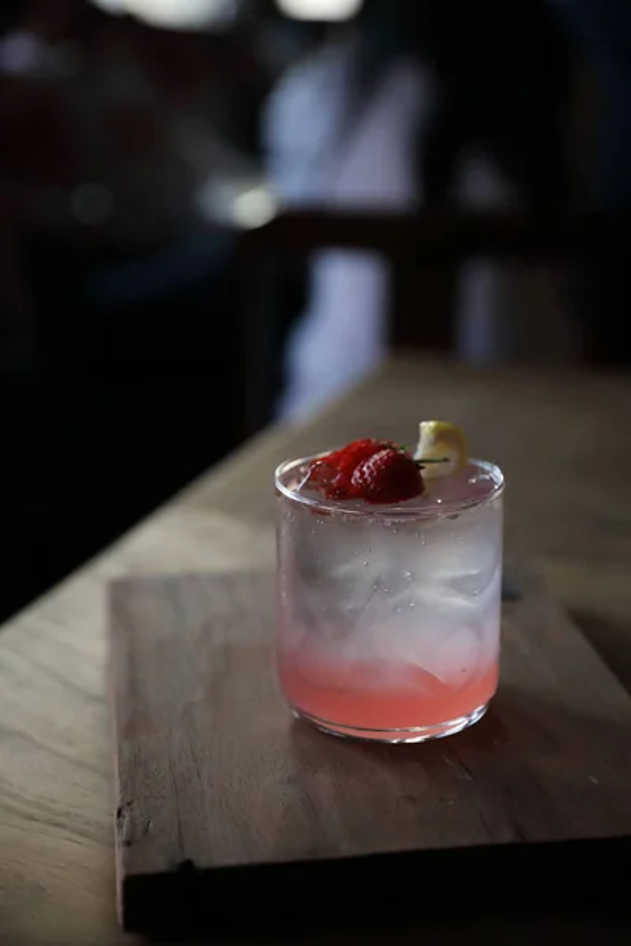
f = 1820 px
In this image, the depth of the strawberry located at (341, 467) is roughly 0.687 m.
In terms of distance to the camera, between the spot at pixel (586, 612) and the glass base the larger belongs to the spot at pixel (586, 612).
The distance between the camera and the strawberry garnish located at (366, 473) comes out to 0.665 m.
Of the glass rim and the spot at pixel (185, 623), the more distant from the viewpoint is the spot at pixel (185, 623).
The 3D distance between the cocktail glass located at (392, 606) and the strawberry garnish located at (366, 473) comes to 0.049 m.
